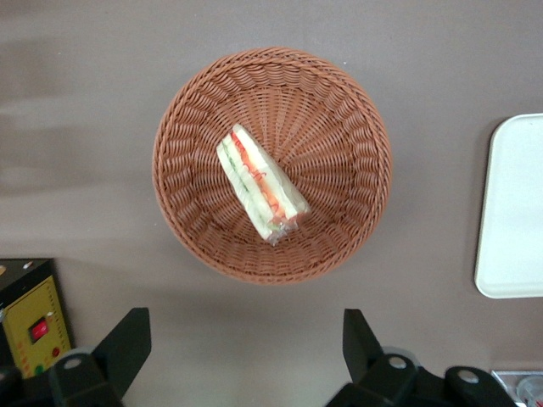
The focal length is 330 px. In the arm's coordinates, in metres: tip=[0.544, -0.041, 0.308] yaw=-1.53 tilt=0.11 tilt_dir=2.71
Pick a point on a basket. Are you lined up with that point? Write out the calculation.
Basket: pixel (339, 128)
Where the gripper would land: (269, 212)
Error right in the picture ≈ 0.085 m
Error up in the picture ≈ 0.081 m
Picture right, in the arm's axes = (cos(yaw), sin(yaw)) = (cos(-1.53), sin(-1.53)) = (0.041, -0.999)
Picture up, in the arm's axes = (-sin(yaw), cos(yaw)) = (0.999, 0.041)
Move = error right × picture right + error up × picture up = 0.085 × (0.041, -0.999) + 0.081 × (0.999, 0.041) = (0.084, -0.082) m
Goal = tip + move = (0.544, -0.041) + (0.084, -0.082) = (0.628, -0.123) m
Length of the move = √(0.084² + (-0.082)²) = 0.117 m
Lined up (within 0.02 m)? 0.117 ≥ 0.02, so no
